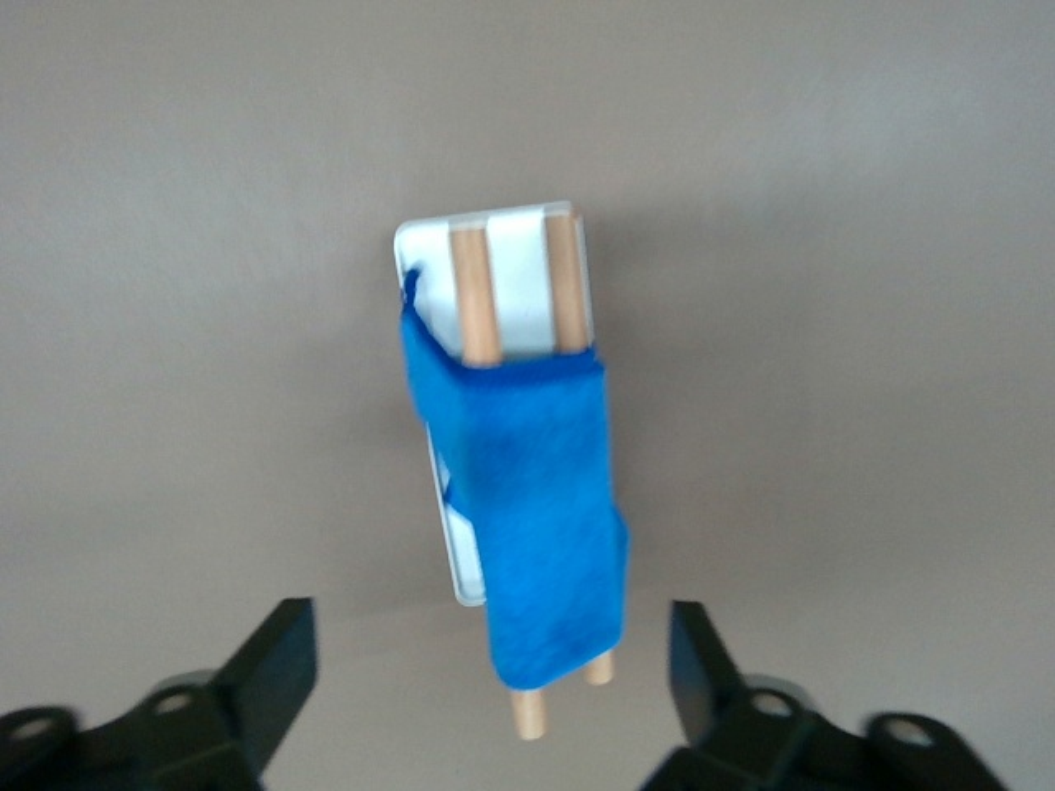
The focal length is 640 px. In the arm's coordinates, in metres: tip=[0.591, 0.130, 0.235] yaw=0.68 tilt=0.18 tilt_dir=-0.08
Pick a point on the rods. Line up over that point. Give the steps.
Rods: pixel (475, 304)
Spot straight below the gripper: (473, 492)
Gap right in the image: about 0.004 m
Gap up in the image: about 0.081 m
Image right, in the arm's axes = (cos(yaw), sin(yaw)) = (cos(0.68), sin(0.68)) = (0.778, 0.629)
Image up, in the arm's axes = (-sin(yaw), cos(yaw)) = (-0.629, 0.778)
Move = gap right * image right + gap up * image up = 0.004 * (0.778, 0.629) + 0.081 * (-0.629, 0.778) = (-0.048, 0.066) m
Goal = tip + move = (0.591, 0.130) + (-0.048, 0.066) = (0.543, 0.196) m
Length of the move = sqrt((-0.048)^2 + 0.066^2) = 0.082 m
Lined up before moving (within 0.02 m)? 0.082 >= 0.02, so no
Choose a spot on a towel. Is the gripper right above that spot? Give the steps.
Towel: pixel (528, 496)
Spot straight below the gripper: (473, 492)
Gap right in the image: about 0.024 m
Gap up in the image: about -0.004 m
Image right, in the arm's axes = (cos(yaw), sin(yaw)) = (cos(0.68), sin(0.68)) = (0.778, 0.629)
Image up, in the arm's axes = (-sin(yaw), cos(yaw)) = (-0.629, 0.778)
Move = gap right * image right + gap up * image up = 0.024 * (0.778, 0.629) + (-0.004) * (-0.629, 0.778) = (0.021, 0.012) m
Goal = tip + move = (0.591, 0.130) + (0.021, 0.012) = (0.612, 0.142) m
Length of the move = sqrt(0.021^2 + 0.012^2) = 0.024 m
Lined up (within 0.02 m)? 0.024 >= 0.02, so no
